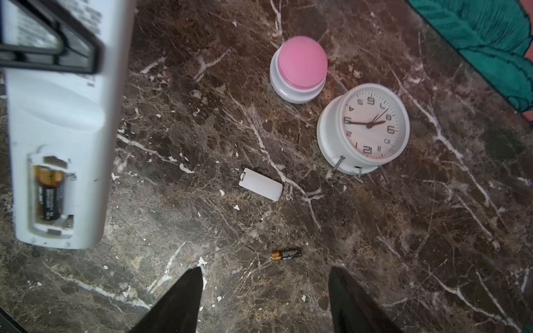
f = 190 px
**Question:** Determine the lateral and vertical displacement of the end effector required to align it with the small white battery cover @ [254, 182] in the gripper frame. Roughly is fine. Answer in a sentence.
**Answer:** You'd move 1 cm left and 4 cm down.

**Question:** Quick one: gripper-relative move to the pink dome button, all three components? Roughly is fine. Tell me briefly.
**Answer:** 6 cm right, 10 cm up and 23 cm forward.

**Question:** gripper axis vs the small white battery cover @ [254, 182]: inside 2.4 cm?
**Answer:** no

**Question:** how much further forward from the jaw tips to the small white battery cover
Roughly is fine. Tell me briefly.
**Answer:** Close to 16 cm.

